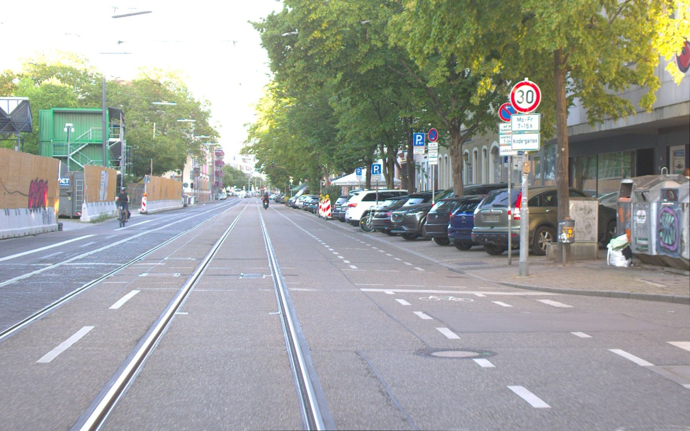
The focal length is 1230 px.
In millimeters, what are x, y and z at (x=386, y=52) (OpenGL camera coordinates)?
(1390, 5016, -39114)

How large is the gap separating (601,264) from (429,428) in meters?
17.6

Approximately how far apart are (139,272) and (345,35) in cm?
1361

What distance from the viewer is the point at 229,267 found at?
80.6ft

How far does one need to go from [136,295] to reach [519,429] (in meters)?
10.7

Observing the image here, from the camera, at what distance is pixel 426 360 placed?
11.2 m

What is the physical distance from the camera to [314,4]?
3474cm

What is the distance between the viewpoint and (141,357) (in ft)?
37.4

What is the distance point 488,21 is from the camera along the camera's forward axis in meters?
23.8

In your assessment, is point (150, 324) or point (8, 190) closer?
point (150, 324)

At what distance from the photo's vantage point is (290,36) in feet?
128

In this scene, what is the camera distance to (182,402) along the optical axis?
8.83 metres

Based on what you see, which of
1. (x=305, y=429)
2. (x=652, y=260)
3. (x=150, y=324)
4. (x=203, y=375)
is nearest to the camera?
(x=305, y=429)

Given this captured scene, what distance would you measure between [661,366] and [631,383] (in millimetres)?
922

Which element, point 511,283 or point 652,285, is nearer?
point 652,285

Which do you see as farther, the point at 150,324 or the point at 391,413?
the point at 150,324

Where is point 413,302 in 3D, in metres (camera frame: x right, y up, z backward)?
(0.99, -1.26, -17.10)

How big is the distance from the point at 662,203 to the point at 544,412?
14.9 metres

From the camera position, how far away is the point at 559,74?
86.0ft

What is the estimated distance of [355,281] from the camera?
21.3 m

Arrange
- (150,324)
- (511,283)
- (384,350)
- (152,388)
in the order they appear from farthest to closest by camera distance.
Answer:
(511,283) → (150,324) → (384,350) → (152,388)

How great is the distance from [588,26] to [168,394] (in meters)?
14.9

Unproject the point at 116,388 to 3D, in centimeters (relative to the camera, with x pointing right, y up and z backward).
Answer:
(-174, -135, -944)
